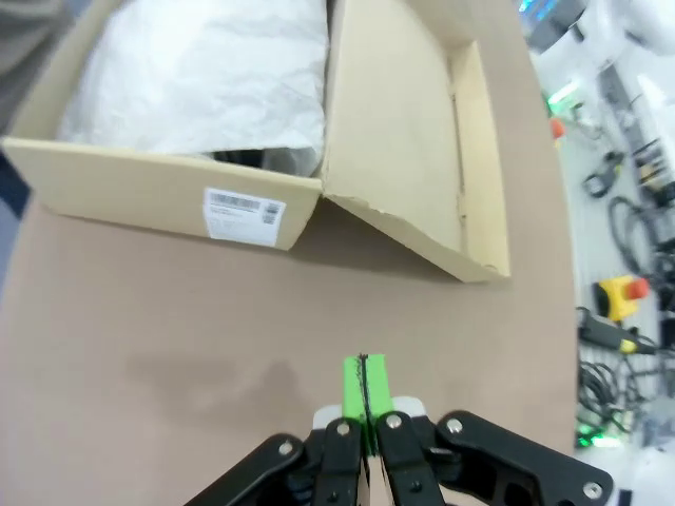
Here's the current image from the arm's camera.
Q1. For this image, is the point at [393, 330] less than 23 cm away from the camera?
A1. No

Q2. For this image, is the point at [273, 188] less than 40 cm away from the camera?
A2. Yes

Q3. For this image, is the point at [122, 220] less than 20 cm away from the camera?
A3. No

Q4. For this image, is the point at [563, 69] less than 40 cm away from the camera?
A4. No

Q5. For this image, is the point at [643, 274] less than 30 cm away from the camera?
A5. No

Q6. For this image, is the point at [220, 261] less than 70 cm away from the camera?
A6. Yes

